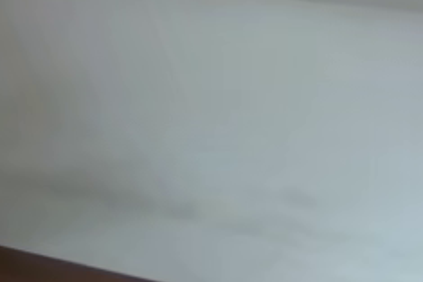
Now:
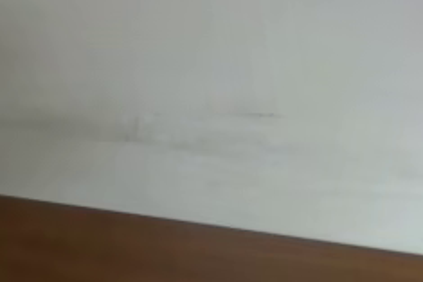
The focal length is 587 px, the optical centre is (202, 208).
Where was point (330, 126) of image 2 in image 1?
[370, 219]
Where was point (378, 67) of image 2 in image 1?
[420, 168]
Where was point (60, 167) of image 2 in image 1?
[108, 236]
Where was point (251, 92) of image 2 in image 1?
[296, 182]
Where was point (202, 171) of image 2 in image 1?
[243, 251]
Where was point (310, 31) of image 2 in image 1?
[356, 131]
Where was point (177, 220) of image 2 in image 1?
out of view
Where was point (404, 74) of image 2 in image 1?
out of view
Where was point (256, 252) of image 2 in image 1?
out of view
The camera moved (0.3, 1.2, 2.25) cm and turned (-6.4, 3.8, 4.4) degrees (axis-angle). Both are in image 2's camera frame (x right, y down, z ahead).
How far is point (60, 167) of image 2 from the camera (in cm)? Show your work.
Match in image 1: (108, 236)
Lens distortion: small
Without the rotation = (108, 236) rotated by (6.4, -3.8, -4.4) degrees = (67, 179)
Disparity in y = 179 - 167 = 12 px
Pixels from centre = 179 - 208 = -29 px
Depth = (focal length * move down - pixels from centre * move ahead) / disparity = (587 * 1.2 - (-29) * 2.25) / 12 = (704.4 - (-65.25)) / 12 = 769.65 / 12 = 64.1 cm
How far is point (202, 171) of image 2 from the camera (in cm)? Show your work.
Match in image 1: (243, 251)
Lens distortion: small
Without the rotation = (243, 251) rotated by (6.4, -3.8, -4.4) degrees = (205, 184)
Disparity in y = 184 - 171 = 13 px
Pixels from centre = 184 - 208 = -24 px
Depth = (focal length * move down - pixels from centre * move ahead) / disparity = (587 * 1.2 - (-24) * 2.25) / 13 = (704.4 - (-54)) / 13 = 758.4 / 13 = 58.3 cm
